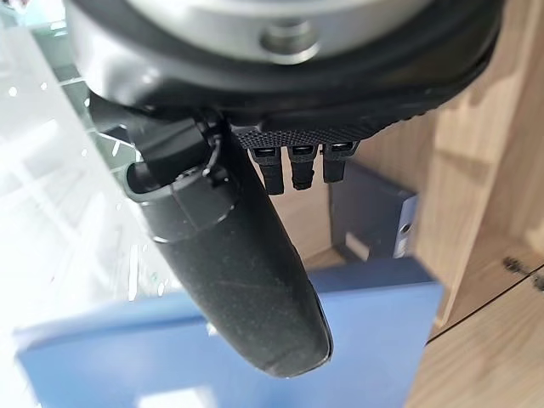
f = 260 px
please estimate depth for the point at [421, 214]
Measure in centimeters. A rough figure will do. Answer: 45 cm
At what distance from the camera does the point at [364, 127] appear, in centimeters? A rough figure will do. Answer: 7 cm
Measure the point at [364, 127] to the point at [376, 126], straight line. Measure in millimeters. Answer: 5 mm
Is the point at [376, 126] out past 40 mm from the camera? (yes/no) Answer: yes
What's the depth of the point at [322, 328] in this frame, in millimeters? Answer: 88 mm
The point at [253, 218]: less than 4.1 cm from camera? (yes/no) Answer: no
